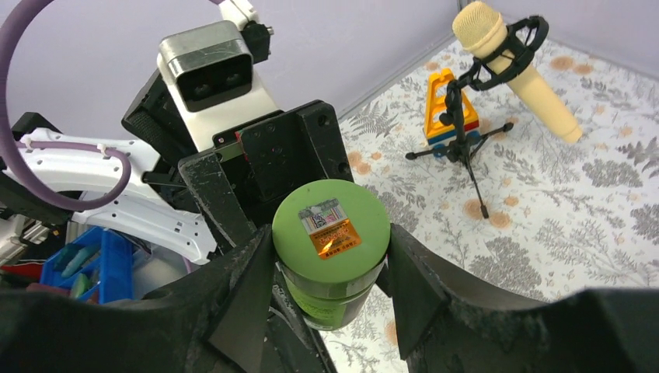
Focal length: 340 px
Please report the distance between the lens and the cap at pixel x=330, y=225. -> Approx. 13.9 cm
